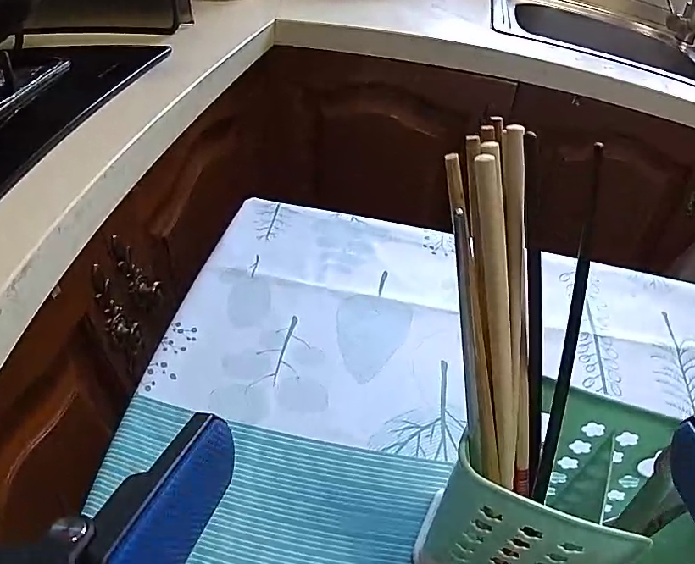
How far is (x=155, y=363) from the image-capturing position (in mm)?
367

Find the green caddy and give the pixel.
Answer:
(560, 511)

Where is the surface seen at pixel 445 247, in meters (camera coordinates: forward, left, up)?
(0.476, -0.090, 0.032)

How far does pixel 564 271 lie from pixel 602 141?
32.3 cm

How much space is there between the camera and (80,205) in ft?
1.149

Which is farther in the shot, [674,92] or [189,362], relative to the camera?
[674,92]

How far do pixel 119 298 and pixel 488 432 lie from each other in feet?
1.258

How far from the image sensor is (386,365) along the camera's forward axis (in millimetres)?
377

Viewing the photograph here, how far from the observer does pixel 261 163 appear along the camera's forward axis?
0.787 m

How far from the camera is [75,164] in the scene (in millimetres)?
379

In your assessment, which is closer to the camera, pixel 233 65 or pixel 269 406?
pixel 269 406

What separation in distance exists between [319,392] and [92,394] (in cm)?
23.3

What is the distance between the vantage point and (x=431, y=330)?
402 millimetres

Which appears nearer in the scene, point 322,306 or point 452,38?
point 322,306

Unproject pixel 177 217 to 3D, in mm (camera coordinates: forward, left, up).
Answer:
(563, 193, 71)

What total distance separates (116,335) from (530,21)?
2.620ft

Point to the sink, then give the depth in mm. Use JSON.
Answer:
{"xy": [607, 29], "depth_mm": 824}

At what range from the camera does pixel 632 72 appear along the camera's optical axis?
2.046ft

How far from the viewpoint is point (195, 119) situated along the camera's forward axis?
54.6 cm
